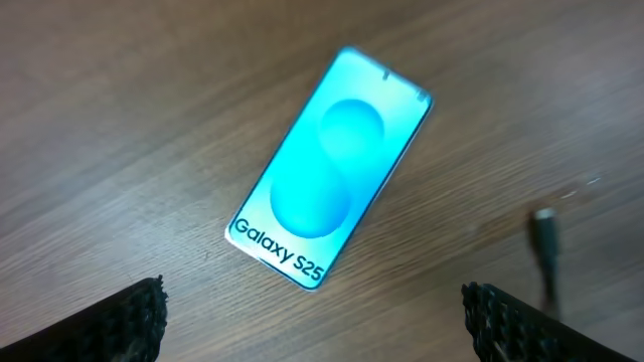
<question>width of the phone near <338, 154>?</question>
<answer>6.8 cm</answer>
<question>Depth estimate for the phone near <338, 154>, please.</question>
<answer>20.6 cm</answer>
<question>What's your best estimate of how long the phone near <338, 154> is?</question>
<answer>14.5 cm</answer>
